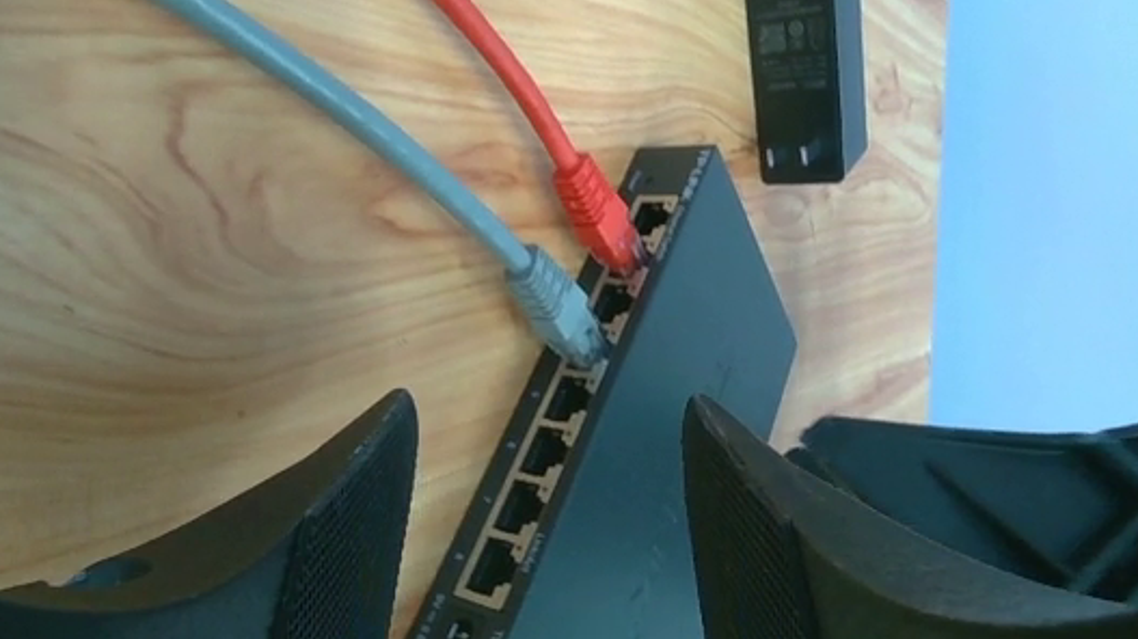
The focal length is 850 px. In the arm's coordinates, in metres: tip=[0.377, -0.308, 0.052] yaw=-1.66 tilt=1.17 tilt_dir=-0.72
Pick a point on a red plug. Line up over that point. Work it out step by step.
Red plug: pixel (599, 216)
Going straight down, the gripper lands at: (382, 399)
Error right in the picture ≈ 0.057 m
Error up in the picture ≈ 0.041 m
Picture right, in the arm's axes = (cos(yaw), sin(yaw)) = (cos(-1.66), sin(-1.66)) = (-0.089, -0.996)
Picture up, in the arm's axes = (-sin(yaw), cos(yaw)) = (0.996, -0.089)
Move = error right × picture right + error up × picture up = 0.057 × (-0.089, -0.996) + 0.041 × (0.996, -0.089) = (0.036, -0.060) m
Goal = tip + move = (0.377, -0.308) + (0.036, -0.060) = (0.413, -0.368) m
Length of the move = √(0.036² + (-0.060)²) = 0.070 m
Already lined up (within 0.02 m)? 0.070 ≥ 0.02, so no
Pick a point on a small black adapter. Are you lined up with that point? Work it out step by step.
Small black adapter: pixel (802, 22)
Going straight down, the gripper lands at: (382, 399)
Error right in the picture ≈ 0.176 m
Error up in the picture ≈ 0.118 m
Picture right, in the arm's axes = (cos(yaw), sin(yaw)) = (cos(-1.66), sin(-1.66)) = (-0.089, -0.996)
Picture up, in the arm's axes = (-sin(yaw), cos(yaw)) = (0.996, -0.089)
Move = error right × picture right + error up × picture up = 0.176 × (-0.089, -0.996) + 0.118 × (0.996, -0.089) = (0.102, -0.186) m
Goal = tip + move = (0.377, -0.308) + (0.102, -0.186) = (0.479, -0.494) m
Length of the move = √(0.102² + (-0.186)²) = 0.212 m
Lined up (within 0.02 m)? 0.212 ≥ 0.02, so no
